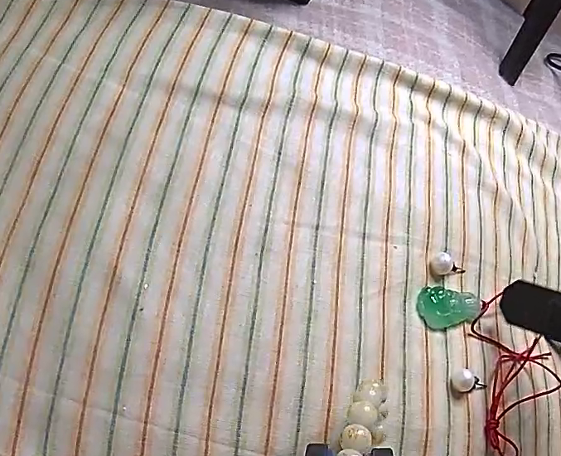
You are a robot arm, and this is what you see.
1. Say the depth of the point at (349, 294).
Maybe 178 millimetres.
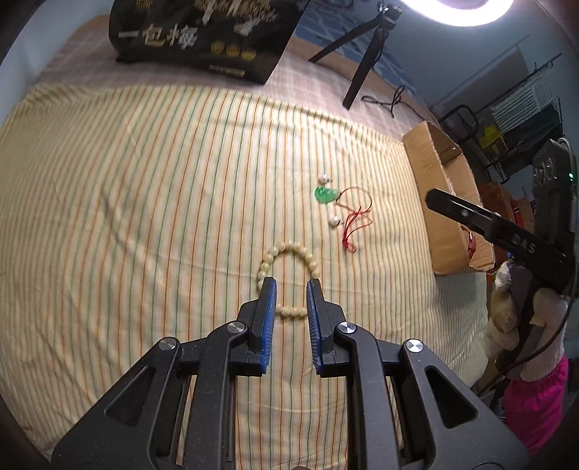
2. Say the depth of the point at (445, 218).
Maybe 259 millimetres.
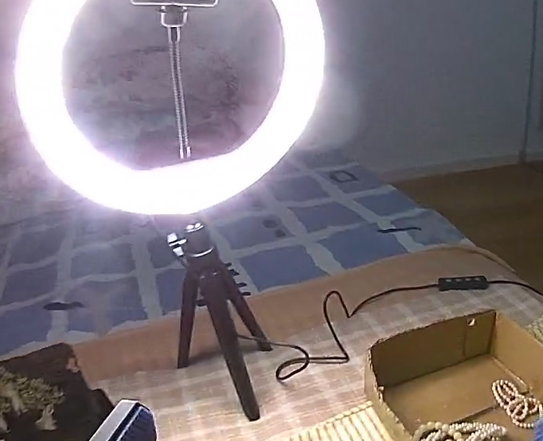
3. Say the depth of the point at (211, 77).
Maybe 1141 millimetres.
